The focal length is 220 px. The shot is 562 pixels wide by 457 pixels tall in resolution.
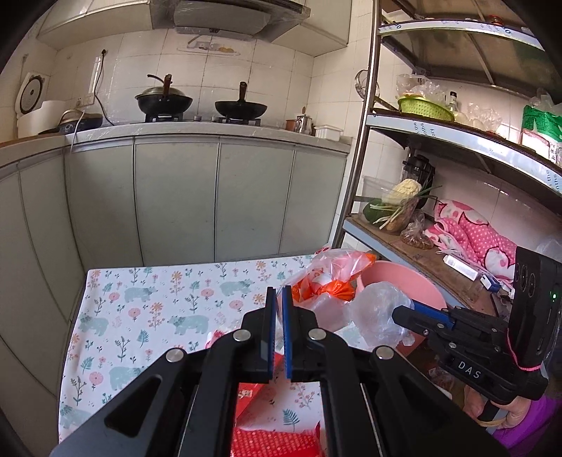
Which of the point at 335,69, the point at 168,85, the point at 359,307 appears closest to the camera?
the point at 359,307

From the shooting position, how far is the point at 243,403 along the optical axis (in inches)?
6.76

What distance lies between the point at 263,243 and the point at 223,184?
431 millimetres

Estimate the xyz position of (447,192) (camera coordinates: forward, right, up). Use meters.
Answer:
(0.716, 0.727, 0.201)

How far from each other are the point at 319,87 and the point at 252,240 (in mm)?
1286

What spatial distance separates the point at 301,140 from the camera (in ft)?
3.484

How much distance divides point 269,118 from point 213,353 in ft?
5.590

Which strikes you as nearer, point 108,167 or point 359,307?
point 359,307

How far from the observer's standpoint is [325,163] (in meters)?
1.204

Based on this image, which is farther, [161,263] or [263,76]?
[263,76]

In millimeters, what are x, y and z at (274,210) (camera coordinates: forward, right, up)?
(1199, -28, 158)

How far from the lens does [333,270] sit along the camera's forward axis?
154 mm

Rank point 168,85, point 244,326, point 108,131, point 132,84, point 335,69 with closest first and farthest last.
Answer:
point 244,326 → point 108,131 → point 168,85 → point 132,84 → point 335,69

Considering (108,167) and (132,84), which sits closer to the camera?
(108,167)

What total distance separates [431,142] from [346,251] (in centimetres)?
95.7

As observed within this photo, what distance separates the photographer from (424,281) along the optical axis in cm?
44.5

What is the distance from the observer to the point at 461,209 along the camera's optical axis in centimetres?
62.2

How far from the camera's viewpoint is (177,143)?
811 mm

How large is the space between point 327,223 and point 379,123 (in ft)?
2.899

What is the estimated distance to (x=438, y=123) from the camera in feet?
1.319

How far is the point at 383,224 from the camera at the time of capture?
674mm

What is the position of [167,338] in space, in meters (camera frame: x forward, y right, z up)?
(0.264, -0.165, -0.145)

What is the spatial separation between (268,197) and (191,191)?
16.14 inches
